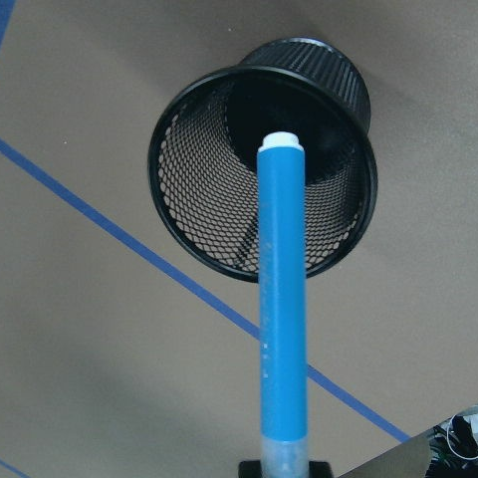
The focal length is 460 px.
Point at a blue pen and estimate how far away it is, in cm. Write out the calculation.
Pixel: (283, 298)
Endpoints: (260, 305), (305, 304)
Size in the image = sqrt((305 - 260)^2 + (305 - 304)^2) = 45 px
True size: about 1.4 cm
Distance from the camera = focal length * true size / size in the image = 460 * 1.4 / 45 = 14.3 cm
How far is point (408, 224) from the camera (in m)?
0.28
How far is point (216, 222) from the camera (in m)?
0.22
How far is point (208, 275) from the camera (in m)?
0.33
